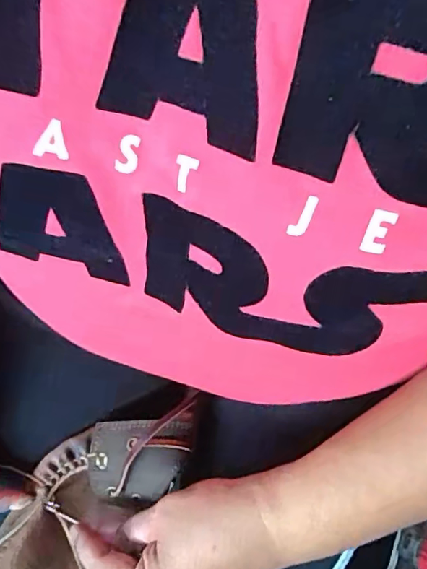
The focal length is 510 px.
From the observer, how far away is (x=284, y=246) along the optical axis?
163 millimetres

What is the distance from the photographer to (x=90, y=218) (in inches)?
7.68

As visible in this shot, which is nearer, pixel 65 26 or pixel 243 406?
pixel 65 26

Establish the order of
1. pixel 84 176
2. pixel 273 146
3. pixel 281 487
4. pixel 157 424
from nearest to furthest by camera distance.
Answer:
pixel 273 146, pixel 84 176, pixel 281 487, pixel 157 424

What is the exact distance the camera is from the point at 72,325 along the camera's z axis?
29.0 cm

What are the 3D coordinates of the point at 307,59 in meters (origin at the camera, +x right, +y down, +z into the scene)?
(0.025, -0.060, 0.142)

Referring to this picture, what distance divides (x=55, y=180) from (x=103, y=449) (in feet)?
0.668

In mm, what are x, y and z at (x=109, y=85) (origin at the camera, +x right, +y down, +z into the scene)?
(-33, -62, 169)

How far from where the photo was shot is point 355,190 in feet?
0.494

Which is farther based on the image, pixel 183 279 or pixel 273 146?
pixel 183 279

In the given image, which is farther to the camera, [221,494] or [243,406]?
[243,406]

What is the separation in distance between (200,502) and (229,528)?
0.023 m

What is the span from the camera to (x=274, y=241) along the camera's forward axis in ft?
0.538

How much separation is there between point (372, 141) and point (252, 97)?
37 mm

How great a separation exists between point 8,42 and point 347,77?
0.103m

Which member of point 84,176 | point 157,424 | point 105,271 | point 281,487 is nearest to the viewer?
point 84,176

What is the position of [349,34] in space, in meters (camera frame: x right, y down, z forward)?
(0.035, -0.063, 0.135)

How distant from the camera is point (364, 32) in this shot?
0.440ft

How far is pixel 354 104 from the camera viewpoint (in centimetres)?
14.2

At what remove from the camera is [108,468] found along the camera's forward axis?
0.325 m

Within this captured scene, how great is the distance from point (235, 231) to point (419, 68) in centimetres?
6.9

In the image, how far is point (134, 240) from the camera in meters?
0.199

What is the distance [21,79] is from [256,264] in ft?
0.310
